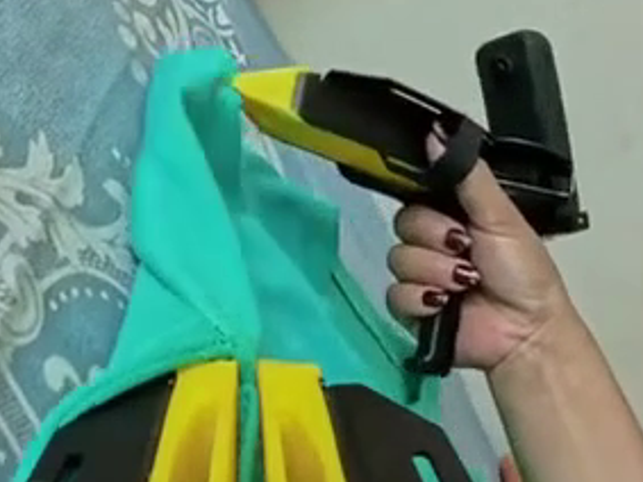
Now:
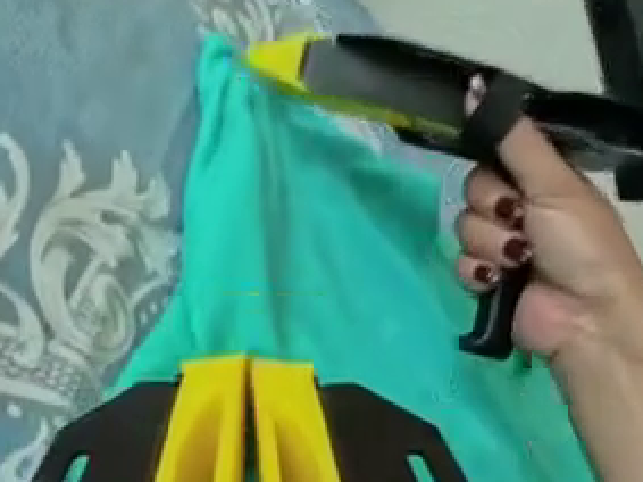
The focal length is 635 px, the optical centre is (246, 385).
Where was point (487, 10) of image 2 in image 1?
[395, 48]
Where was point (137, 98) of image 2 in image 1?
[57, 83]
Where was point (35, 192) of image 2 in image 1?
out of view
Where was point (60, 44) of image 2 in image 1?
out of view
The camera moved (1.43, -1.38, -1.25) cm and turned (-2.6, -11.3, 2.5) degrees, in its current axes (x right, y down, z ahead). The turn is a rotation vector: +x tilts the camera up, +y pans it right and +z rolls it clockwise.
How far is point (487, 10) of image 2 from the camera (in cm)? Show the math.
Same point in image 1: (395, 48)
Lens distortion: too large to triangulate
Depth ≈ 86.4 cm
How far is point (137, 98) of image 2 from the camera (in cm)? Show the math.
Same point in image 1: (57, 83)
Lens distortion: too large to triangulate
Depth ≈ 33.3 cm
